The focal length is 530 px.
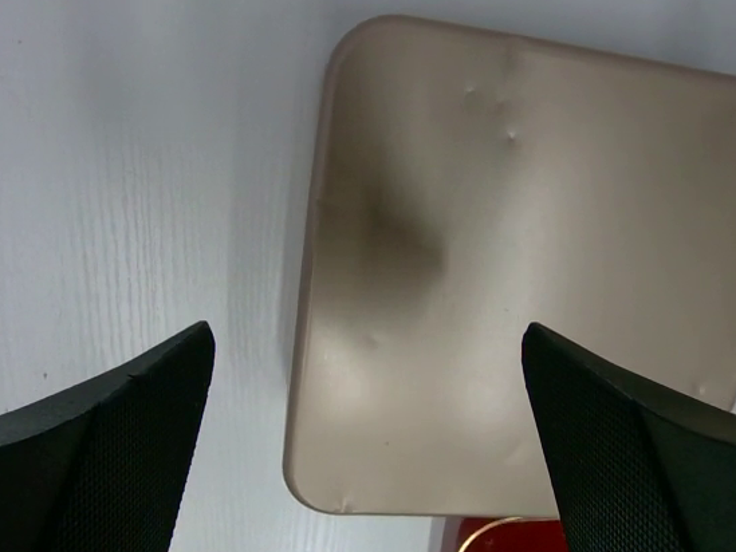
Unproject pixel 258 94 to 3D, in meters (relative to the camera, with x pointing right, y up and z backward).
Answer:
(-0.046, 0.076, -0.219)

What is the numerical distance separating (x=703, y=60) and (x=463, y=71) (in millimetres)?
146

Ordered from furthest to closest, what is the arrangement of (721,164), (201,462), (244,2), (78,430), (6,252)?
(201,462) → (6,252) → (244,2) → (721,164) → (78,430)

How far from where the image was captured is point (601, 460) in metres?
0.100

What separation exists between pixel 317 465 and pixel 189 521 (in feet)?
0.412

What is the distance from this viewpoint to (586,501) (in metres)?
0.107

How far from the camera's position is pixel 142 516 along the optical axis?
0.347 ft

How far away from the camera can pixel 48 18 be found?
0.667ft

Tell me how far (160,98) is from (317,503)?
6.87 inches

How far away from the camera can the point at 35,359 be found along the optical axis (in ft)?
0.804

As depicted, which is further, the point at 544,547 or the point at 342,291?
the point at 544,547

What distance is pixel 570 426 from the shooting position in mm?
115

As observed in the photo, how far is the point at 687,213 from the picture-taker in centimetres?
18.3

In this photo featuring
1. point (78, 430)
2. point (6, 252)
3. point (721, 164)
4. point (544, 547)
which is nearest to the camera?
point (78, 430)

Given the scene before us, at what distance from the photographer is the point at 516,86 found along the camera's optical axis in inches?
6.49

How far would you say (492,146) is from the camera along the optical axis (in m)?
0.170

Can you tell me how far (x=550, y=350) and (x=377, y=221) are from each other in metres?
0.072

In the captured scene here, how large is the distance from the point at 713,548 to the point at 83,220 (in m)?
0.240

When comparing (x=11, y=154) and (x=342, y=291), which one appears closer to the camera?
(x=342, y=291)

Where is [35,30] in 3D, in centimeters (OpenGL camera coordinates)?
(-12.9, 9.5, -20.4)

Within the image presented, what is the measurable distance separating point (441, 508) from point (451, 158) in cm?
13.9

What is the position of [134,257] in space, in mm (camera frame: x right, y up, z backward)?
(-103, 8, -235)

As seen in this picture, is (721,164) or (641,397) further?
(721,164)
